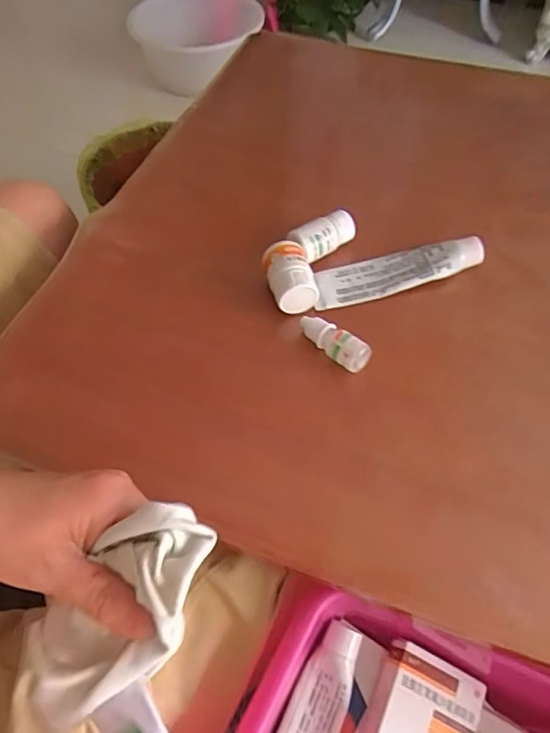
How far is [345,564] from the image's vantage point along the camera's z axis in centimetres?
29.2

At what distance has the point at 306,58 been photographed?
0.636 metres

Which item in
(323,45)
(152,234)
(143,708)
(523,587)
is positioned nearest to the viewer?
(143,708)

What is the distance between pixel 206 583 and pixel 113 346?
0.180 meters

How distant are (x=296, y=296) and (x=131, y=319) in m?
0.130

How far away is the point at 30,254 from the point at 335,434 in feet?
1.109

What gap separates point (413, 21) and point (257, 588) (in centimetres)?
188.1

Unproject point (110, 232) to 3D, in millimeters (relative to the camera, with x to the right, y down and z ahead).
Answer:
(-139, -113, 423)

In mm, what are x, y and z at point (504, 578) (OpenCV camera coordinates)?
(128, 118, 279)

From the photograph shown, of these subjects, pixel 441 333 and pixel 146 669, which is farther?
pixel 441 333

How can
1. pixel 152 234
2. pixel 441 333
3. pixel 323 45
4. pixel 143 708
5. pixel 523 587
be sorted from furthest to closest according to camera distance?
pixel 323 45, pixel 152 234, pixel 441 333, pixel 523 587, pixel 143 708

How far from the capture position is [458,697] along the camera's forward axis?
32.3 cm

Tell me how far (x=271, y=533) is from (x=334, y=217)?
24.6 cm

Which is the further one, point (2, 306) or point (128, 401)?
point (2, 306)

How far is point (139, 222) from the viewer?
1.388 feet

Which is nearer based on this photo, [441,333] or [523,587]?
[523,587]

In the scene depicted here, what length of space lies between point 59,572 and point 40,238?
350mm

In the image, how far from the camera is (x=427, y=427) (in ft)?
1.061

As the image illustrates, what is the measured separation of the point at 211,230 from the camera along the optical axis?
17.43 inches

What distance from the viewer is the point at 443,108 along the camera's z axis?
638mm

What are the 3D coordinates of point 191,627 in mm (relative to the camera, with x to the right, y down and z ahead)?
(-54, 169, 324)

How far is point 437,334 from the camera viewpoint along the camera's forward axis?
37.0 cm

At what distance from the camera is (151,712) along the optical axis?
0.693 feet
